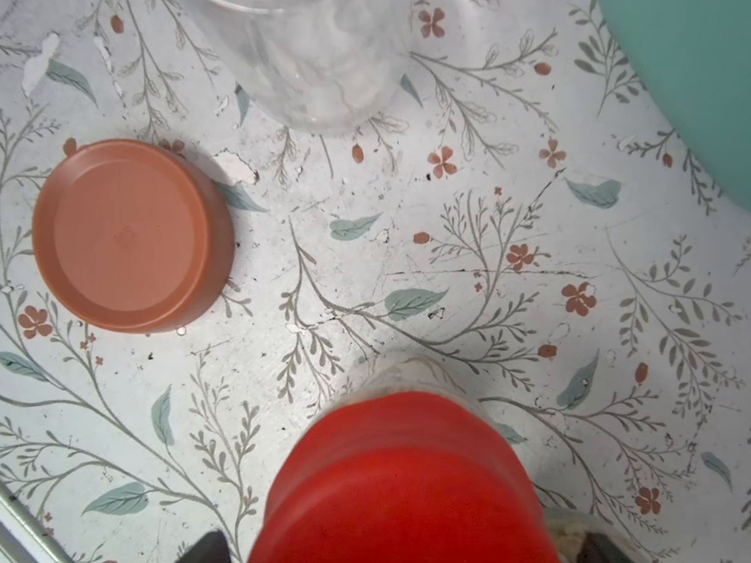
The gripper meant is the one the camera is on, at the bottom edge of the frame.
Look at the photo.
From the jaws, how far left or right is the red lid, in mm? left: 2 millimeters
To aim straight at the red lid, how far up or down in the tool frame should the gripper travel, in mm? up: 22 millimeters
